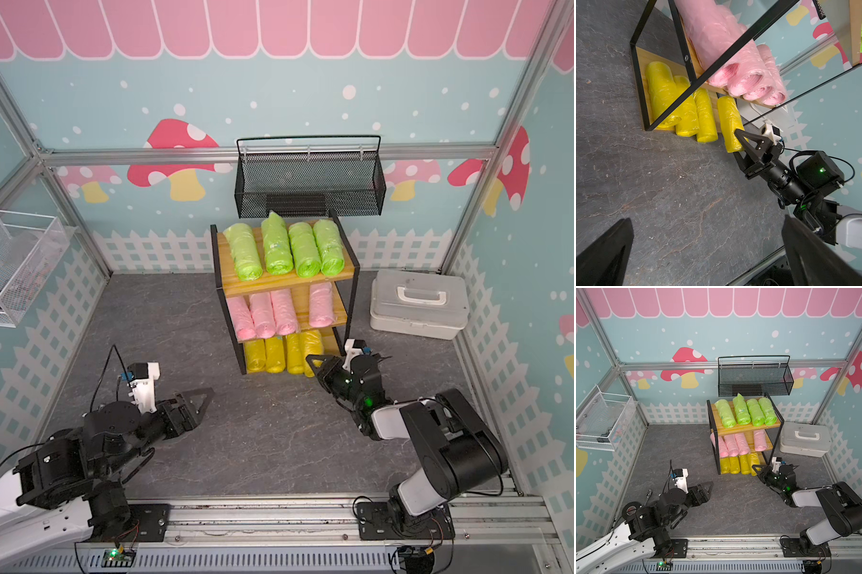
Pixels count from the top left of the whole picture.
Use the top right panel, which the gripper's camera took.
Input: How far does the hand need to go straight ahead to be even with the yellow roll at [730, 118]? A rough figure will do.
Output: 12 in
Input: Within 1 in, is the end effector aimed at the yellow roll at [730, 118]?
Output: No
